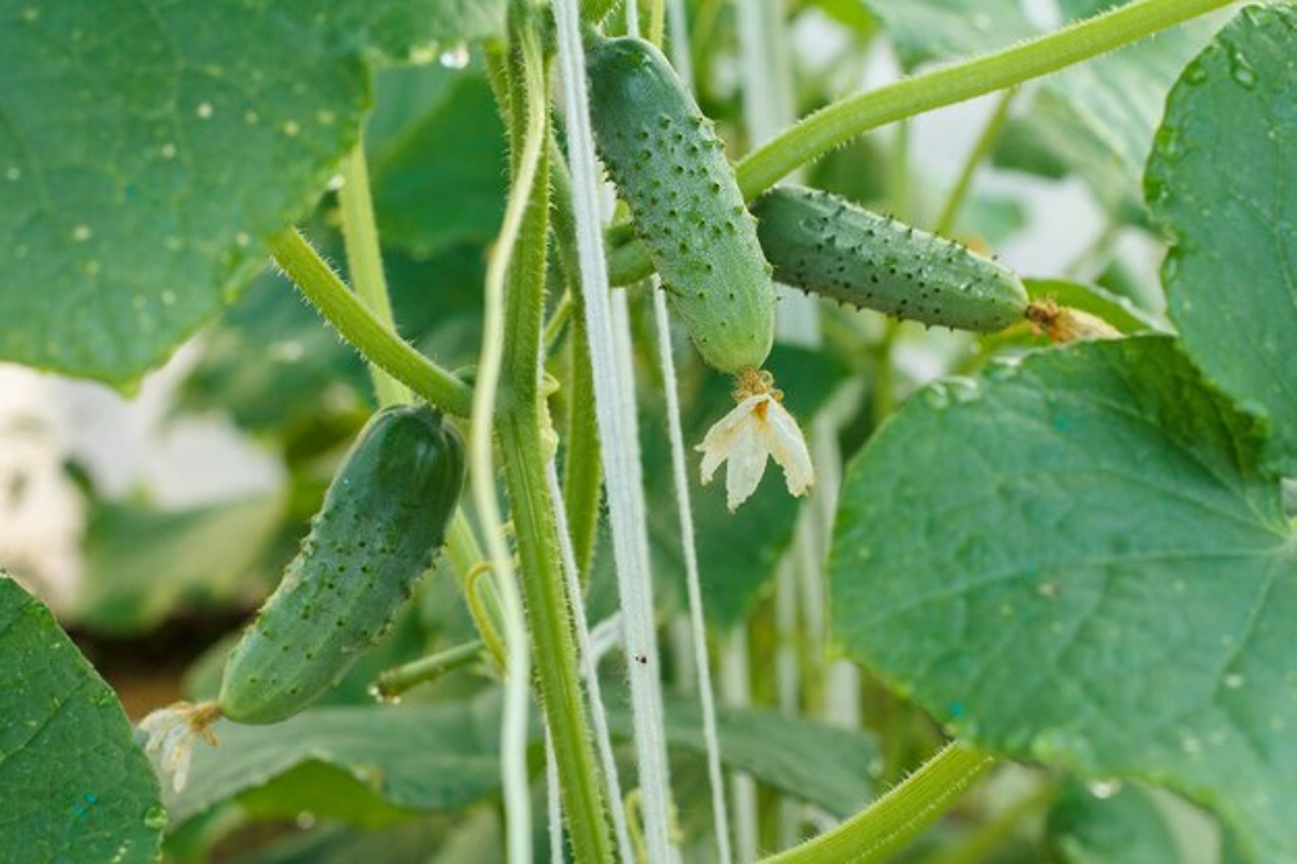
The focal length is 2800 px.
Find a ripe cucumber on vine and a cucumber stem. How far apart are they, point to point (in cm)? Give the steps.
Ripe cucumber on vine: at (699, 249), depth: about 65.7 cm
Cucumber stem: at (365, 326), depth: about 69.1 cm
Gap across the image: about 8.3 cm
Depth gap = 69.1 - 65.7 = 3.4 cm
Straight-line distance = sqrt(gap across the image^2 + depth gap^2) = sqrt(8.3^2 + 3.4^2) = 9.0 cm
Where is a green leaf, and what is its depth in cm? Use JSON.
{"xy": [351, 763], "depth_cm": 95.9}
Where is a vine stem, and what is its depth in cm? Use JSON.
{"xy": [367, 262], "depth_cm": 79.6}
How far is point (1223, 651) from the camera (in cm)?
63.2
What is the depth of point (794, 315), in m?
1.160
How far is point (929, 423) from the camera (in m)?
0.665
